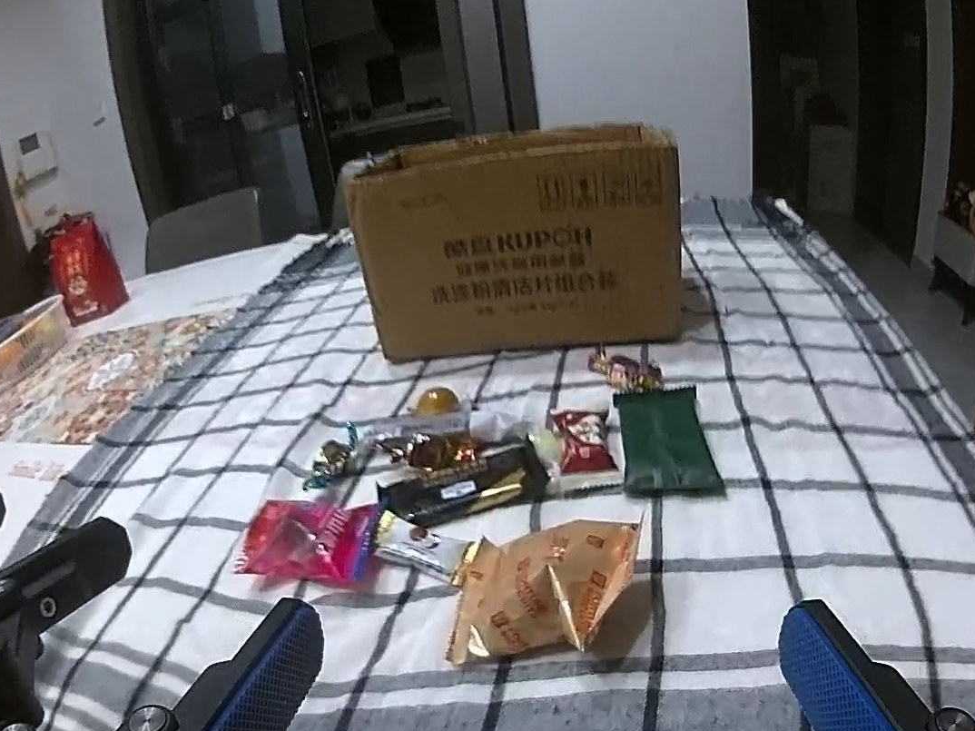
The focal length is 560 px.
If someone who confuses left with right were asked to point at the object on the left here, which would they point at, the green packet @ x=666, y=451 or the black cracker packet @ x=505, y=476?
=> the green packet
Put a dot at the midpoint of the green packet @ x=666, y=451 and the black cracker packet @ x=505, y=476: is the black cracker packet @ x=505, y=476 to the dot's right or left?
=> left
